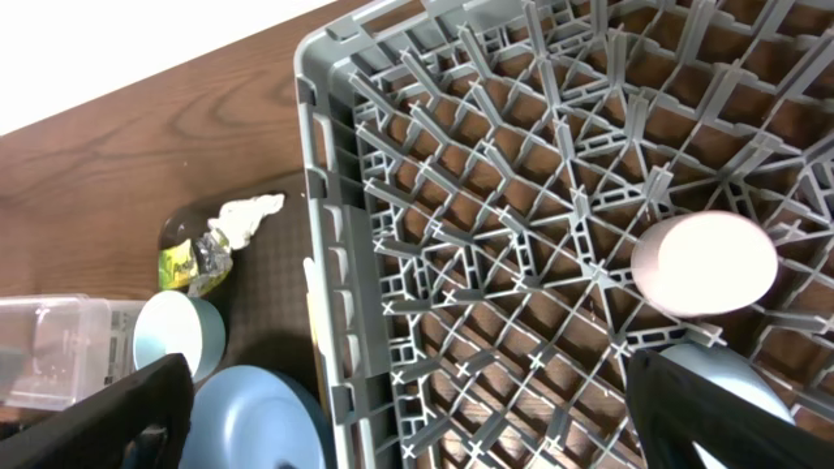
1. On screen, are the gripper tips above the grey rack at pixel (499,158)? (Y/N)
N.
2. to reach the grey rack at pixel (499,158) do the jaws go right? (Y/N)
Y.
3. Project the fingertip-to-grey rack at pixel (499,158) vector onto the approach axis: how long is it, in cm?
26.1 cm.
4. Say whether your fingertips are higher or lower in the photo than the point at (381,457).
Higher.
